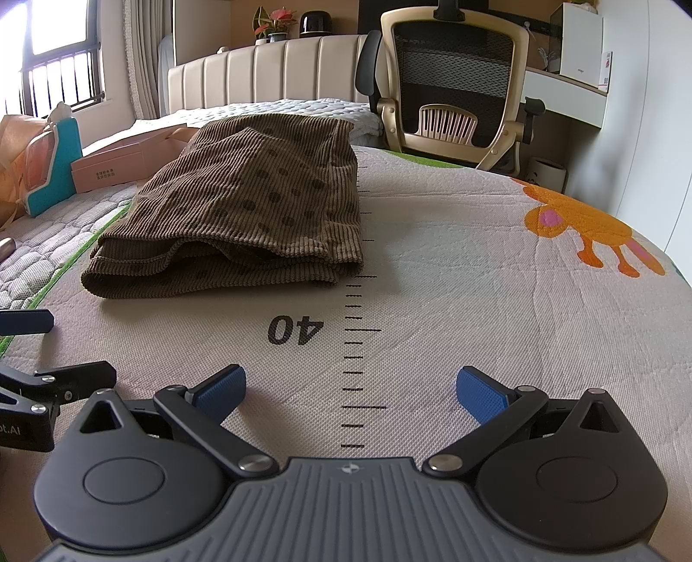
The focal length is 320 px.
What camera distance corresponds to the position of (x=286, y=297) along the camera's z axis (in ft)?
0.66

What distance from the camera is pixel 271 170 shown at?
0.797ft

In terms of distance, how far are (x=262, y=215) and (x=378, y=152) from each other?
222 millimetres

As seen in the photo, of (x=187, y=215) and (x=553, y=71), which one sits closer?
(x=187, y=215)

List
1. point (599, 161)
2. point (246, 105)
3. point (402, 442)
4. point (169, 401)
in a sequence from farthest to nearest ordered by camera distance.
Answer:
point (246, 105), point (599, 161), point (402, 442), point (169, 401)

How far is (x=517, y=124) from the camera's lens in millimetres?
800

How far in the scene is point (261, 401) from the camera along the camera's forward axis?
0.15 m

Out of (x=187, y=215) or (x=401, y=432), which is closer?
(x=401, y=432)

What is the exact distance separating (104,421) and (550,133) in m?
1.98

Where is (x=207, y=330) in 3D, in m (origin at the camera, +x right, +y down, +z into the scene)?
(-0.087, 0.021, 0.181)

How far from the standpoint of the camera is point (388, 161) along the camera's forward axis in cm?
35.4

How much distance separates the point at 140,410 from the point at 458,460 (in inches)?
3.32

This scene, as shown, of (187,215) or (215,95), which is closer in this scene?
(187,215)

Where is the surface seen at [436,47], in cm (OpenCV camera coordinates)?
(26.3, -76.9, 75.1)

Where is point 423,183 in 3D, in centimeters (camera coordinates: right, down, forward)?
(7.6, -11.8, 31.8)

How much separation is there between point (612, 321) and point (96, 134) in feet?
9.73

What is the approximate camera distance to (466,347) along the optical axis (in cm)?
17.0

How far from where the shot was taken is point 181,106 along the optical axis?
59.95 inches

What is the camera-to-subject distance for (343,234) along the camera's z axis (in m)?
0.23

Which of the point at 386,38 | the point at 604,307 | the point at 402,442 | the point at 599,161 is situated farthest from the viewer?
the point at 599,161

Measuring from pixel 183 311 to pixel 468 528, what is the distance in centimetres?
20.4

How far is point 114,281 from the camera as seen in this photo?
0.20 meters

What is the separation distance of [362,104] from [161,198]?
1.12m
